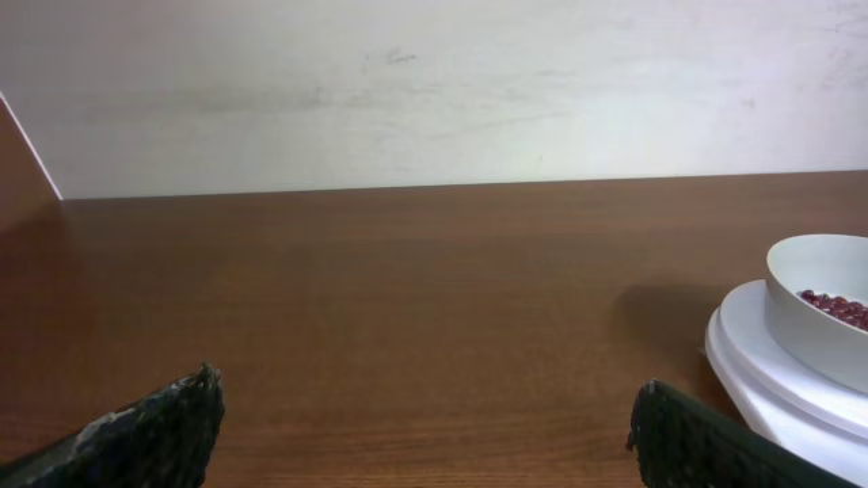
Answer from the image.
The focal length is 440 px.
* **the scale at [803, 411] forward separation from the fingertips along the tool axis (meters):** 0.11
* **the scale offset left or right of the jaws (meters; use signs: + is right):** +0.21
* **Cam view up-or-down from the tool axis for the scale:** down
